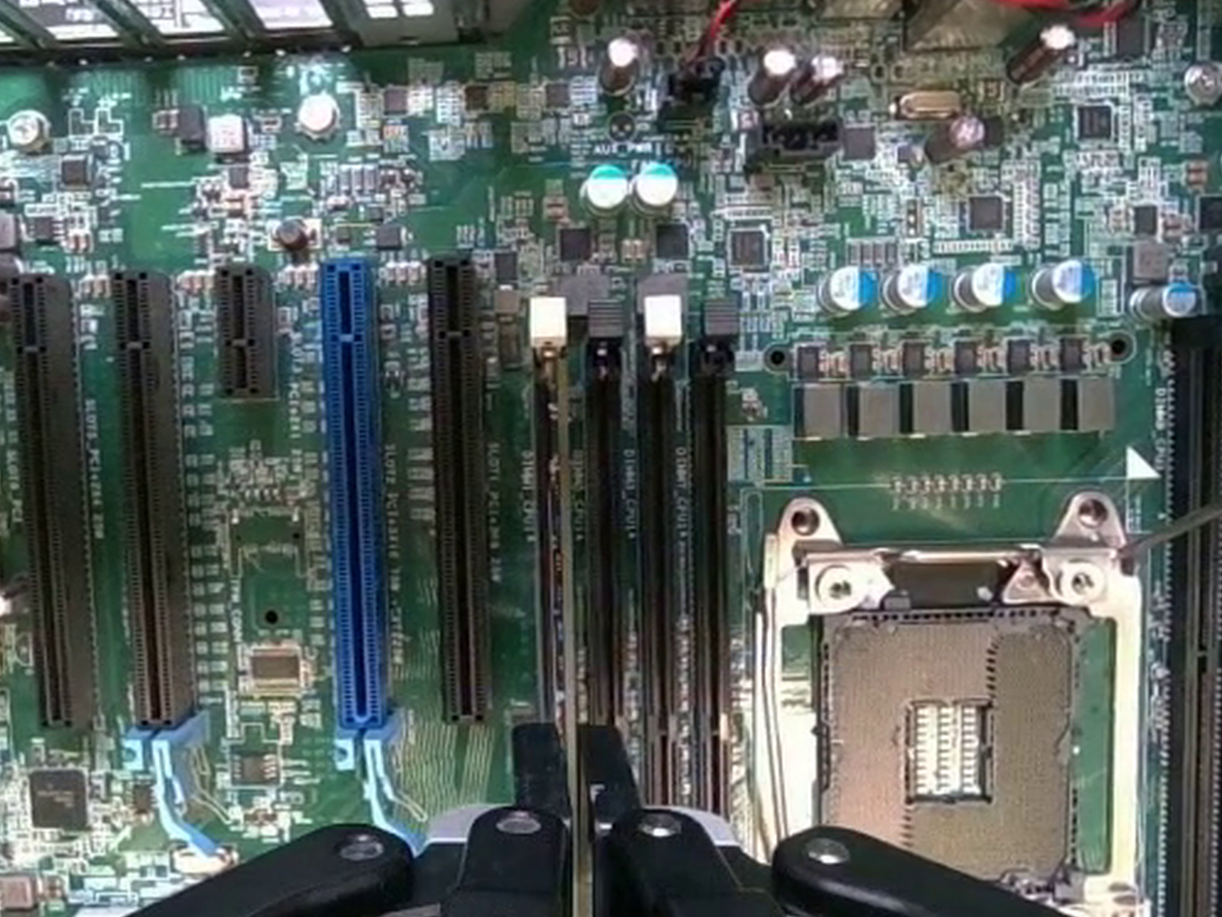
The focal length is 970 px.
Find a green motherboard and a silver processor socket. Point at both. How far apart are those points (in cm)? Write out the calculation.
Green motherboard: pixel (274, 569), depth ≈ 19.7 cm
Silver processor socket: pixel (960, 719), depth ≈ 19.2 cm
Difference in the image plane ≈ 14.1 cm
Depth difference = 19.7 - 19.2 = 0.5 cm
Total distance = √(difference in the image plane² + depth difference²) = √(14.1² + 0.5²) = 14.1 cm
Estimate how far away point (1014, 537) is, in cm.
19.0
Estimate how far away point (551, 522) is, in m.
0.192
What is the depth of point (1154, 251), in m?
0.185
